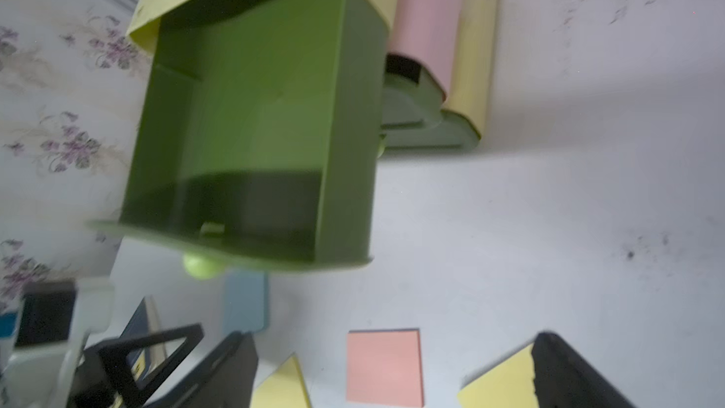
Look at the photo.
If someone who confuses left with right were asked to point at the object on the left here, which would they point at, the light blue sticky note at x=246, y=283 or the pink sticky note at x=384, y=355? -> The pink sticky note.
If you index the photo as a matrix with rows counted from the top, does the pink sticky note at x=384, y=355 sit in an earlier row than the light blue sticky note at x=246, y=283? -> No.
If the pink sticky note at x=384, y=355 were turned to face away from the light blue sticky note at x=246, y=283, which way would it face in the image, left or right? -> Right.
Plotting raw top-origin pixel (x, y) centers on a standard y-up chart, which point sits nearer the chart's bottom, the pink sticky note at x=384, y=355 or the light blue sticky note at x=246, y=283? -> The light blue sticky note.
